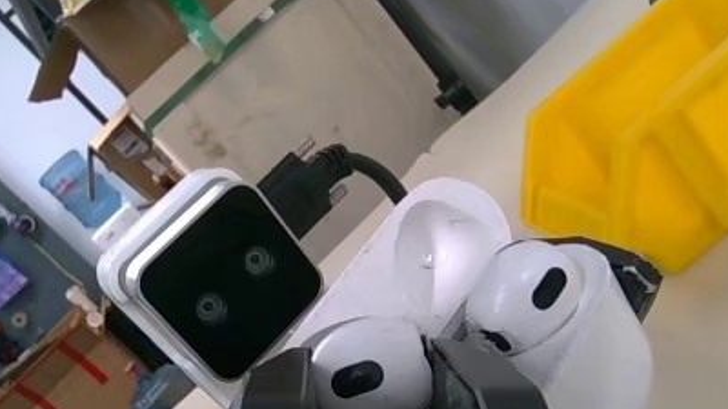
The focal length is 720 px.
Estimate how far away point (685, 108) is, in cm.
31.8
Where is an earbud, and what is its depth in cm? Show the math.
Pixel: (528, 293)
Edges: (487, 270), (562, 324)
Apparent size = √((562 - 487)² + (324 - 270)²) = 92 px
Actual size ≈ 1.5 cm
Distance = focal length · actual size / apparent size = 720 · 1.5 / 92 = 11.7 cm
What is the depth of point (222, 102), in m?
1.033
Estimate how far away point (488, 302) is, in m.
0.119
